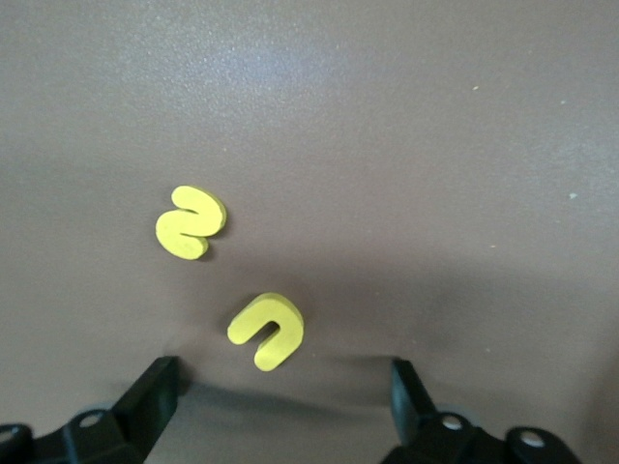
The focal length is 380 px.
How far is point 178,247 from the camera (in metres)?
0.134

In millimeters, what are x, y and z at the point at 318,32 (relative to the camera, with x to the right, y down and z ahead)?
(2, -71, 131)

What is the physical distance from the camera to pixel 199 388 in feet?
0.490

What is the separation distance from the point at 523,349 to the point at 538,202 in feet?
0.190

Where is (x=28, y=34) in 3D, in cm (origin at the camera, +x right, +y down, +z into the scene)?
(-10.0, -7.0, 13.1)

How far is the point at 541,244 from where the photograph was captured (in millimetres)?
141

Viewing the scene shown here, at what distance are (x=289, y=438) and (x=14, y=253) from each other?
0.130 metres

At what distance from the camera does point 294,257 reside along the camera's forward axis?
0.465 feet

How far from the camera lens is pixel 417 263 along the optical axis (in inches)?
5.58

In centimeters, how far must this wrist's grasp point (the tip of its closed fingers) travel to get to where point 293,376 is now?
1.6

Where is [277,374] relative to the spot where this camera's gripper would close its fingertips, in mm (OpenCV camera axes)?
(-3, -4, -16)

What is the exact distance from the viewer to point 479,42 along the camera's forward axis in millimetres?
131

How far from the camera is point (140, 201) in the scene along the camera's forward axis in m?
0.139

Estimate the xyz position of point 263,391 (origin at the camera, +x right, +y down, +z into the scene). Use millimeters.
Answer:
(-19, 63, 149)

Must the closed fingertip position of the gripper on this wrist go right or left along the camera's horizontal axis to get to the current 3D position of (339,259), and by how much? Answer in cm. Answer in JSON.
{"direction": "right", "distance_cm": 2.1}

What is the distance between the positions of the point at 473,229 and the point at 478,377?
6.0 cm

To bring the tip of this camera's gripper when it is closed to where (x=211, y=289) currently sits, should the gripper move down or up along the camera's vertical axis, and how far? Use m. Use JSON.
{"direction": "up", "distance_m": 0.038}

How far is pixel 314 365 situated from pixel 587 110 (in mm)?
139

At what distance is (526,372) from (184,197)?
5.82 inches

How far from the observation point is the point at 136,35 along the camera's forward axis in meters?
0.131

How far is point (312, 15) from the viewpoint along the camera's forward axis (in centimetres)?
13.0

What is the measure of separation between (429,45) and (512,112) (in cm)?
3.8
